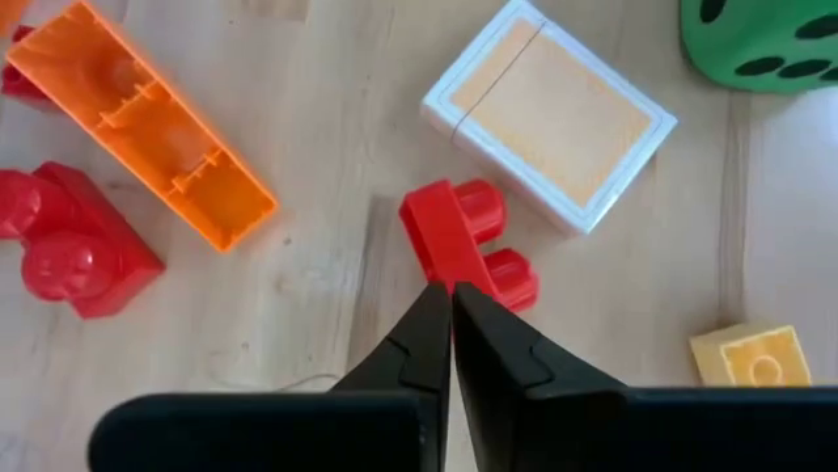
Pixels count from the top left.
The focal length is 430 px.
**Question:** teleop check: sideways distance from claw to the green die?
**Answer:** 12.4 centimeters right

**Question:** Relative to where the hand is now, is the orange block at [76, 58] left or right?
**Answer:** left

**Question:** How much approach distance remains between the fingertips and the green die?
**Answer:** 8.5 centimeters

**Question:** How much does the wrist need to advance for the fingertips to be even with the orange block at [76, 58]?
**Answer:** 6.7 centimeters

**Question:** How far ahead of your fingertips is the red block at [452, 216], counting only the way the gripper faces?
**Answer:** 5.8 centimeters

**Question:** Vertically, in the gripper's view, how far is the red block at [452, 216] from the jaws' center line?
**Answer:** 0.5 centimeters up

